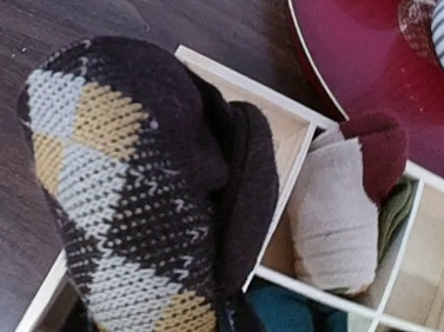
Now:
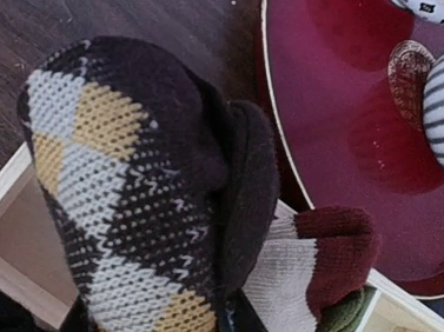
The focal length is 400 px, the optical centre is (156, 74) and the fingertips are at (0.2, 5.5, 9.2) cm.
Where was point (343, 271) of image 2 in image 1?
[385, 160]
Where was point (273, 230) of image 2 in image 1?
[325, 139]
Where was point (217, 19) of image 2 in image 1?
[255, 8]
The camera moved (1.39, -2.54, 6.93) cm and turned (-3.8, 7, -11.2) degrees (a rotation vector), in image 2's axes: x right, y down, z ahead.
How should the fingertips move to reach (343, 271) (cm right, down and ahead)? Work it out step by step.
Match in image 1: (385, 160)
Lens distortion: too large to triangulate
Depth by eye ~ 13.6 cm
Right of the camera ~ 7.5 cm
Down from the camera ~ 7.9 cm
Offset = (right, down, depth) - fingertips = (7.5, 7.9, 13.6) - (0.2, 5.5, 9.2) = (7.3, 2.4, 4.4) cm
Would closing now pinch that exact spot? no
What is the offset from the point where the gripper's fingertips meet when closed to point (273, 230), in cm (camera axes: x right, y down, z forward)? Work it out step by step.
Match in image 1: (325, 139)
Lens distortion: large, but it mostly cancels out here
With the camera's turn undone = (325, 139) rotated by (3.8, -7, 11.2) degrees = (257, 135)
Disparity in y = 135 - 230 = -95 px
Pixels from centre = 135 - 74 = 61 px
Depth = (focal length * move down - pixels from centre * move ahead) / disparity = (400 * (-2.54) - 61 * 6.93) / (-95) = (-1016 - 422.73) / (-95) = -1438.73 / (-95) = 15.1 cm
Right of the camera ~ 4.9 cm
Down from the camera ~ 6.4 cm
Offset = (right, down, depth) - fingertips = (4.9, 6.4, 15.1) - (0.2, 5.5, 9.2) = (4.7, 0.9, 5.9) cm
Would closing now pinch that exact spot? no
